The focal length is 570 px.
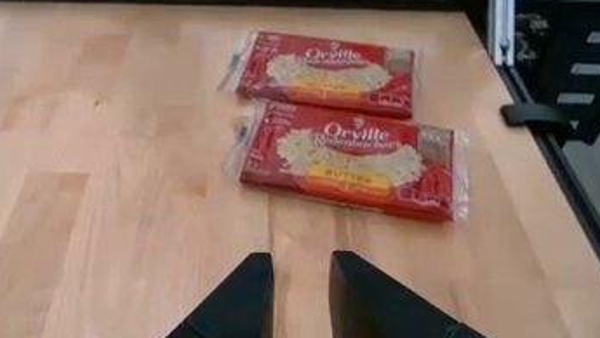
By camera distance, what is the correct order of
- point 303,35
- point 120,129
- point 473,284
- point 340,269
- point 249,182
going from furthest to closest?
point 303,35, point 120,129, point 249,182, point 473,284, point 340,269

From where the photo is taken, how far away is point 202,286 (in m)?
0.367

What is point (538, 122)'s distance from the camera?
0.532 meters

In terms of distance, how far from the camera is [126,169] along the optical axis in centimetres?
44.4

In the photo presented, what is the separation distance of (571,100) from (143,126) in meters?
0.572

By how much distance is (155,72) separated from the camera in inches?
21.63

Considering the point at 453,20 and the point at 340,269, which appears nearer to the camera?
the point at 340,269

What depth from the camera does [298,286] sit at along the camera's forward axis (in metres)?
0.374

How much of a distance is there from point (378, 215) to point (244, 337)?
36.5 cm

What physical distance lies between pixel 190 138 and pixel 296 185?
0.361 feet

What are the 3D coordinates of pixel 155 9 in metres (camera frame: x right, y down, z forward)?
(-0.168, -0.183, 0.644)

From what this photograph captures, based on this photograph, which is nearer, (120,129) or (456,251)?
(456,251)

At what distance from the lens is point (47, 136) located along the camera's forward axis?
465 millimetres

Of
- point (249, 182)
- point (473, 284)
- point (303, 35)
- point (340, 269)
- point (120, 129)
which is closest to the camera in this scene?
point (340, 269)

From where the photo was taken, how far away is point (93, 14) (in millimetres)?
624

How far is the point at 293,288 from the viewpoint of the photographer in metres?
0.373

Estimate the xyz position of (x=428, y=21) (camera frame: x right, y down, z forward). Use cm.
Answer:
(14.6, -16.8, 66.8)

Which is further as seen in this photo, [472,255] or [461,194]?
[461,194]

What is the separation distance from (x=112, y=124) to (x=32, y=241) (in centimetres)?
13.9

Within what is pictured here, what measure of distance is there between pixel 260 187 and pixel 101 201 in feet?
0.399

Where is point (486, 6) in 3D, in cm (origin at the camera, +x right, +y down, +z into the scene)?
(20.7, -18.2, 65.8)

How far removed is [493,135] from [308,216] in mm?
201

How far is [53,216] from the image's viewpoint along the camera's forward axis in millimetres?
399
